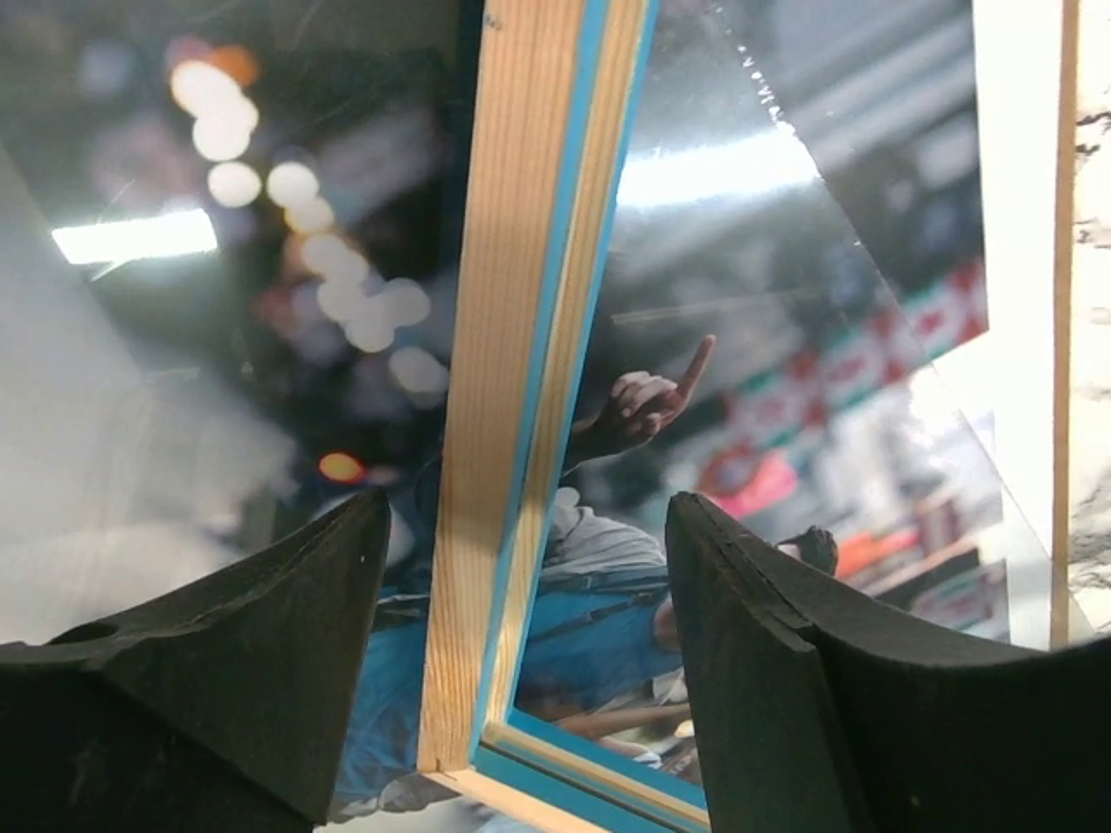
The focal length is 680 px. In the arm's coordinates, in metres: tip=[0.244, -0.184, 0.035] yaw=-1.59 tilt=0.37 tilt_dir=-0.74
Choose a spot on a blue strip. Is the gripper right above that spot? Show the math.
Blue strip: at (568, 163)
Going straight down, the gripper lands at: (531, 510)
Error right in the image ≈ 0.008 m
Error up in the image ≈ 0.074 m
Image right, in the arm's axes = (cos(yaw), sin(yaw)) = (cos(-1.59), sin(-1.59)) = (-0.019, -1.000)
Image up, in the arm's axes = (-sin(yaw), cos(yaw)) = (1.000, -0.019)
Move = error right · image right + error up · image up = 0.008 · (-0.019, -1.000) + 0.074 · (1.000, -0.019) = (0.074, -0.009) m
Target = tip + move = (0.244, -0.184) + (0.074, -0.009) = (0.318, -0.193) m
Length of the move = √(0.074² + (-0.009)²) = 0.075 m
Lined up (within 0.02 m)? 0.075 ≥ 0.02, so no
